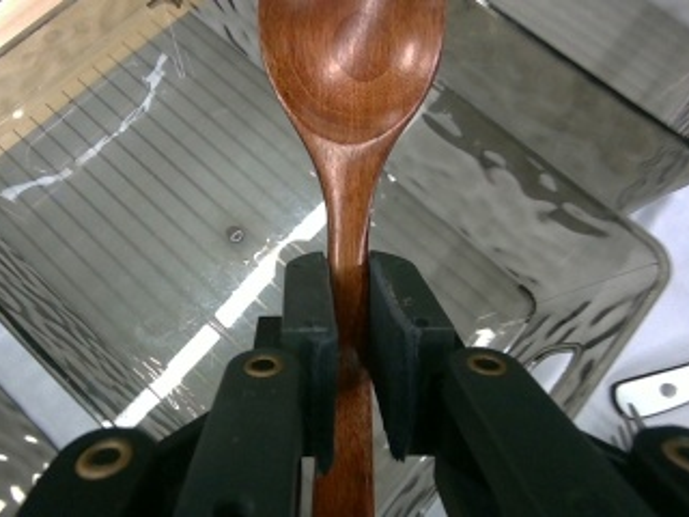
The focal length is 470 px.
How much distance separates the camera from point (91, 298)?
0.20 m

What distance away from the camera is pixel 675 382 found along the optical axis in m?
0.21

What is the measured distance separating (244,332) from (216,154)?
0.09 meters

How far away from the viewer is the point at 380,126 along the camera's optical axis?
0.09 m

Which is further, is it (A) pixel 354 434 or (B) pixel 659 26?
(B) pixel 659 26

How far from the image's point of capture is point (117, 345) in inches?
7.75

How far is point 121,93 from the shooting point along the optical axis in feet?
0.75

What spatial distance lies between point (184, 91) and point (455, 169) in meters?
0.14

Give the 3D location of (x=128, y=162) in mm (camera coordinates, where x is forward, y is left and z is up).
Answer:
(219, 105, 47)

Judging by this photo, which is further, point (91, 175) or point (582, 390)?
point (91, 175)

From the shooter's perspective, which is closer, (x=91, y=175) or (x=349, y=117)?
(x=349, y=117)

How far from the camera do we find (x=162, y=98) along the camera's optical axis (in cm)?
23.1

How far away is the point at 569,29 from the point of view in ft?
0.90

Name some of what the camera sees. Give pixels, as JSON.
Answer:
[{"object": "clear bin", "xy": [119, 248]}]

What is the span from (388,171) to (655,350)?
0.497 feet

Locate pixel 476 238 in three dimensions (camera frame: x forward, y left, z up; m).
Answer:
(0.229, -0.063, 0.010)

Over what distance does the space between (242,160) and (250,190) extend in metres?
0.02

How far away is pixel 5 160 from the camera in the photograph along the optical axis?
0.693 feet
